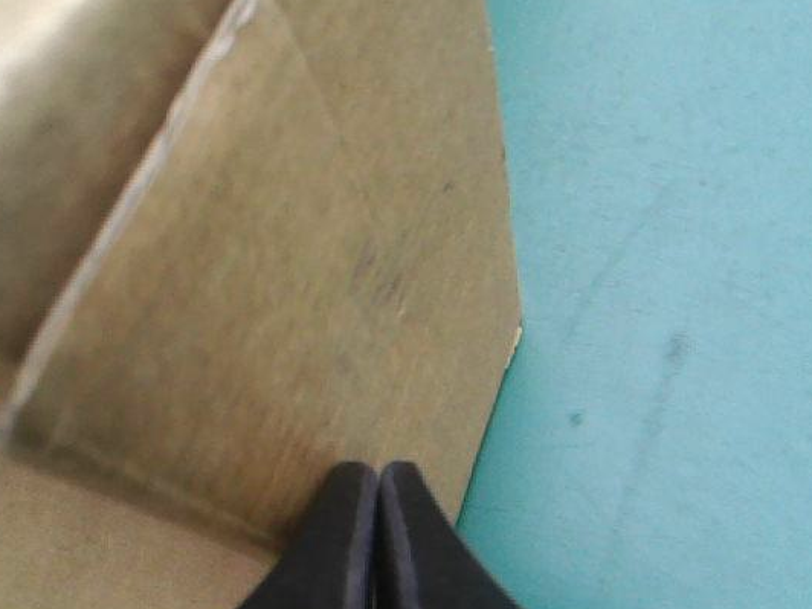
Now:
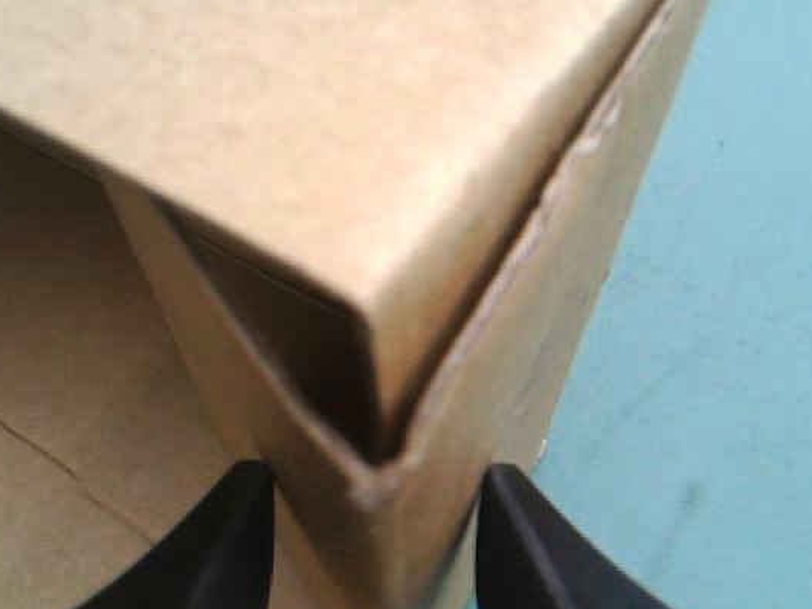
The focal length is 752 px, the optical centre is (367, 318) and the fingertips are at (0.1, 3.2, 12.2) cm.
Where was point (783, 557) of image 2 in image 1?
[778, 386]
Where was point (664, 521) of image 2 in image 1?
[652, 378]
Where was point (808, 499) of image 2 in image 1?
[796, 323]
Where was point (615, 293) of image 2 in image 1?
[567, 165]
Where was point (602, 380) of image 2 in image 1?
[567, 256]
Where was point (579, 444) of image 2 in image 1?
[555, 324]
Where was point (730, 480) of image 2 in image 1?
[712, 323]
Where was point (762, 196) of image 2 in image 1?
[700, 24]
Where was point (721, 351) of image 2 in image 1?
[683, 197]
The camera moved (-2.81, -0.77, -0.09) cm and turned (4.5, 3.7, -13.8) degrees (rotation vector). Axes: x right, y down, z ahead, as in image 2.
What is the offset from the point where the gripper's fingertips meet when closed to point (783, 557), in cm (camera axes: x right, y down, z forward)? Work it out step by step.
Same point in image 1: (778, 386)
Lens distortion: small
With the camera's turn undone = (778, 386) rotated by (-4.5, -3.7, 13.8) degrees = (689, 532)
Parallax in x = 689 − 783 = -94 px
Pixels from centre = 689 − 367 = 322 px
Depth = (focal length × move right − pixels from centre × move ahead) / parallax = (752 × (-2.81) − 322 × (-0.09)) / (-94) = (-2113.12 − (-28.98)) / (-94) = -2084.14 / (-94) = 22.2 cm
Right of the camera = (x − centre x) × depth / focal length = (783 − 367) × 22.2 / 752 = 12.3 cm
Down from the camera = (y − centre y) × depth / focal length = (557 − 318) × 22.2 / 752 = 7.1 cm
Offset = (right, down, depth) − fingertips = (12.3, 7.1, 22.2) − (0.1, 3.2, 12.2) = (12.2, 3.9, 10.0) cm
Would closing now pinch that exact spot? no
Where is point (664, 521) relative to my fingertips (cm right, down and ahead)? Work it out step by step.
Same point in image 1: (652, 378)
Lens distortion: small
With the camera's turn undone = (652, 378) rotated by (-4.5, -3.7, 13.8) degrees = (572, 496)
Parallax in x = 572 − 664 = -92 px
Pixels from centre = 572 − 367 = 205 px
Depth = (focal length × move right − pixels from centre × move ahead) / parallax = (752 × (-2.81) − 205 × (-0.09)) / (-92) = (-2113.12 − (-18.45)) / (-92) = -2094.67 / (-92) = 22.8 cm
Right of the camera = (x − centre x) × depth / focal length = (664 − 367) × 22.8 / 752 = 9.0 cm
Down from the camera = (y − centre y) × depth / focal length = (521 − 318) × 22.8 / 752 = 6.2 cm
Offset = (right, down, depth) − fingertips = (9.0, 6.2, 22.8) − (0.1, 3.2, 12.2) = (8.9, 3.0, 10.6) cm
Would closing now pinch that exact spot? no
